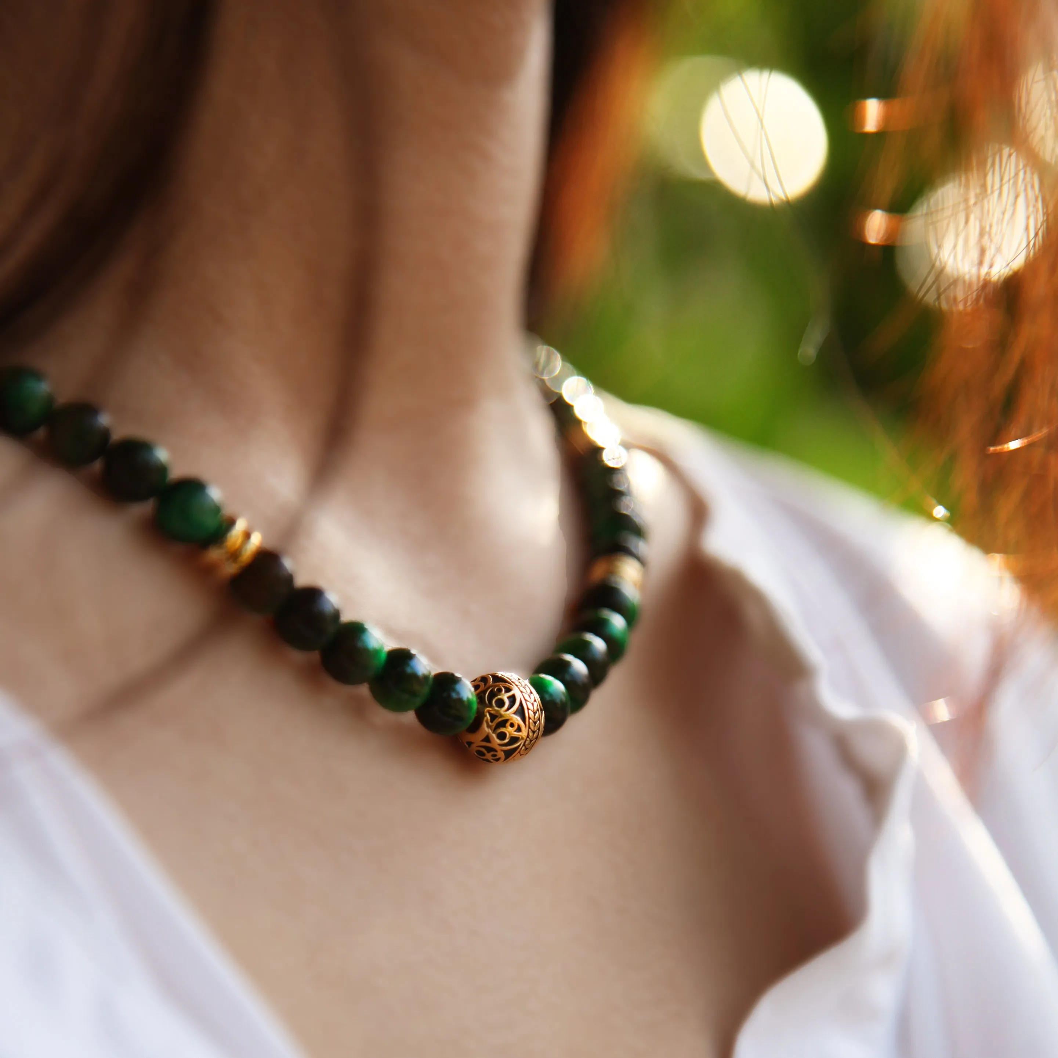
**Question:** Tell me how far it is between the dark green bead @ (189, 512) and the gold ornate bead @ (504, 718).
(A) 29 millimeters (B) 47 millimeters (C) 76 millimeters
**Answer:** (B)

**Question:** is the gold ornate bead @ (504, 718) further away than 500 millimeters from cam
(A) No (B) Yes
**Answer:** (A)

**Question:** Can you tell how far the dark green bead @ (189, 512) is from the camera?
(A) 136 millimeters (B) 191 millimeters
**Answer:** (B)

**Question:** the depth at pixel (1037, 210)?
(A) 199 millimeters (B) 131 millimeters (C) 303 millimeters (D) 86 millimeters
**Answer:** (A)

